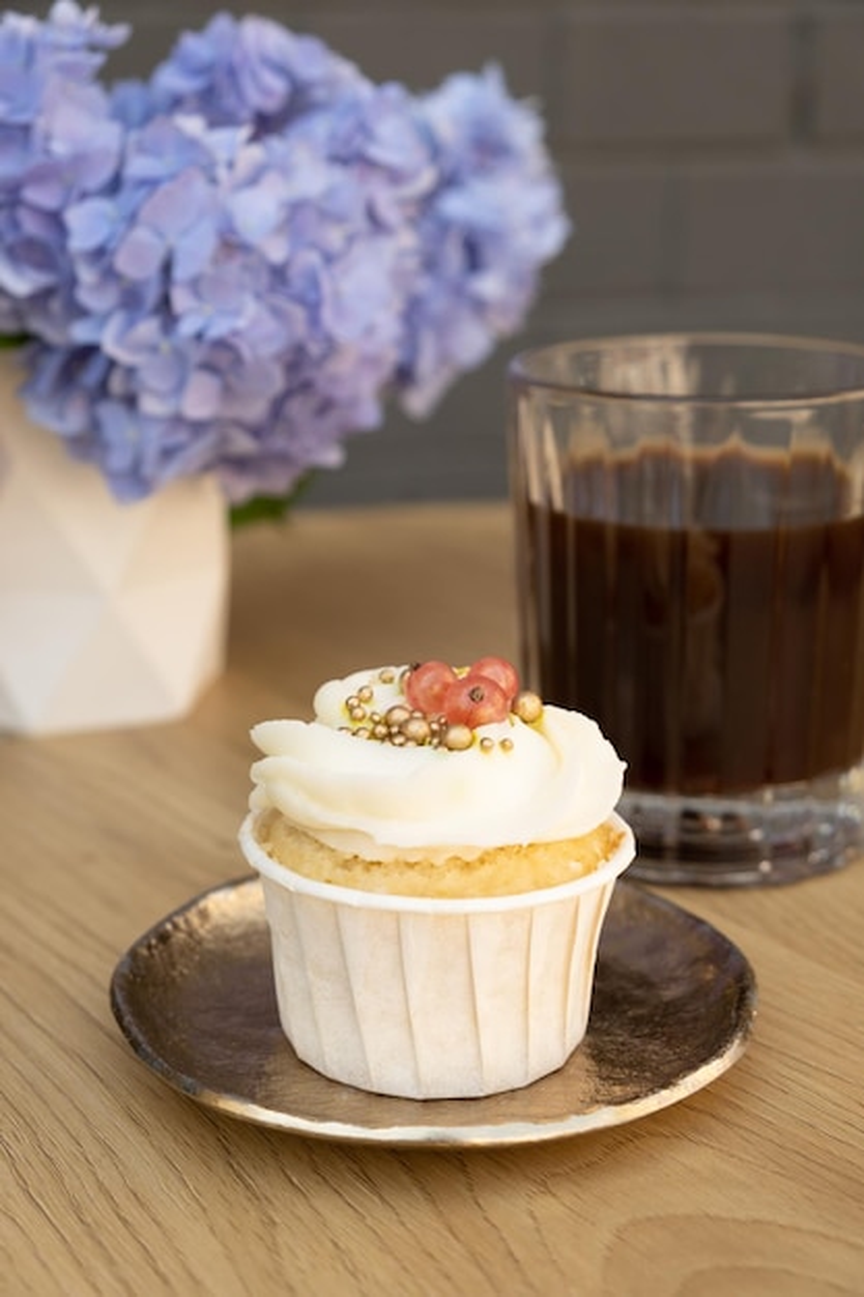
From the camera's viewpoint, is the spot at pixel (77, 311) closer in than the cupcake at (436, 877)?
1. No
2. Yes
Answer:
1
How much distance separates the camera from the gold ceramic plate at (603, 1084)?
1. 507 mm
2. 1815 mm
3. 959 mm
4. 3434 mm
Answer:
1
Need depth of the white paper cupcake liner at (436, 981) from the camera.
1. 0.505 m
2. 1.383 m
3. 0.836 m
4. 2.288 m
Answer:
1
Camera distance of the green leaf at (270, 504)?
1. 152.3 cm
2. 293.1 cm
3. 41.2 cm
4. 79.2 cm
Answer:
4
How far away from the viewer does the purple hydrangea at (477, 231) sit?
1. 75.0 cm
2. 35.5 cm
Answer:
1
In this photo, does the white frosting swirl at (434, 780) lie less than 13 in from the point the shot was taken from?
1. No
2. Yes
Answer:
1
